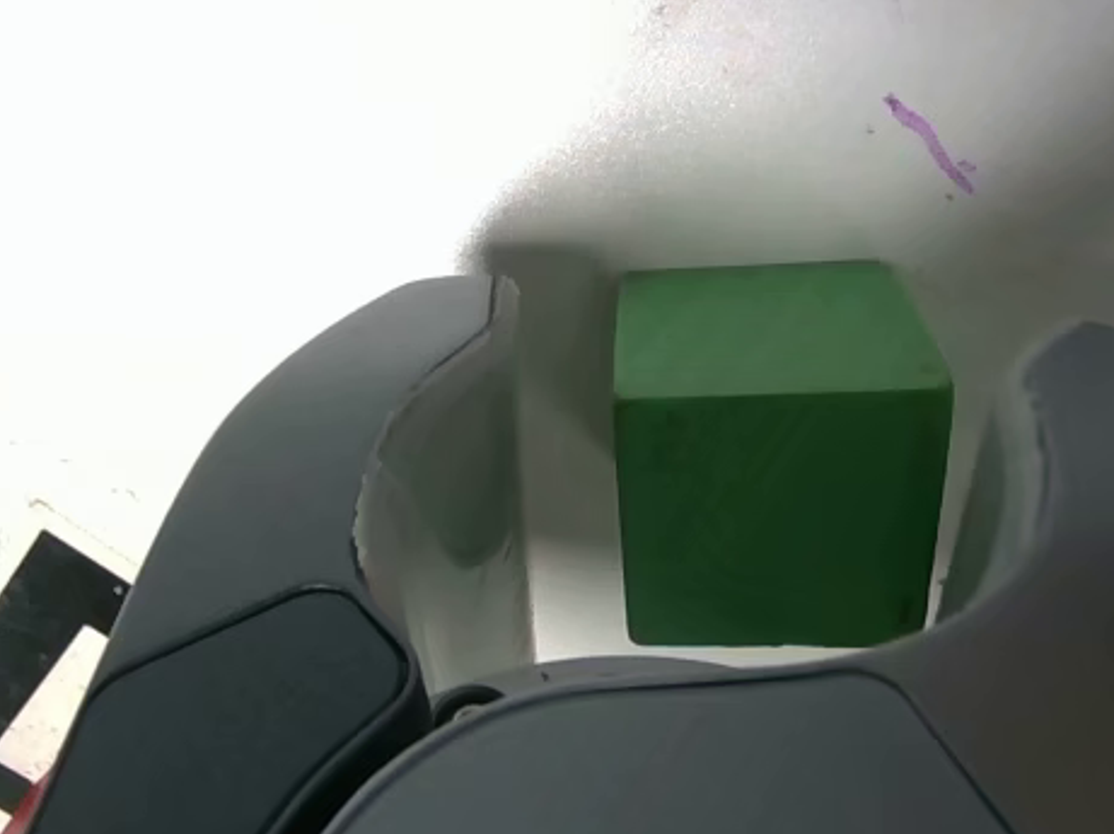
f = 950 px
What's the green cube near [786, 458]'s width?
Options: 0.081 meters | 0.039 meters | 0.019 meters
0.039 meters
